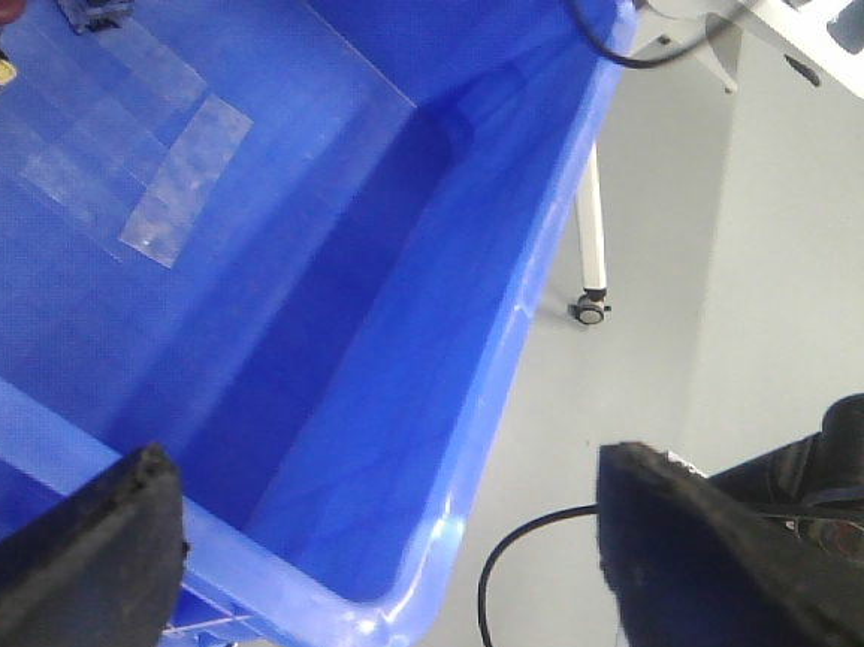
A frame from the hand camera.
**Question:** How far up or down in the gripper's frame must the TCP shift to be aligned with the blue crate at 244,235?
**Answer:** down by 1.1in

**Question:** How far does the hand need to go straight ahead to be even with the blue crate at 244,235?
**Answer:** 13.0in

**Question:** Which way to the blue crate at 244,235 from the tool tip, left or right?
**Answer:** left

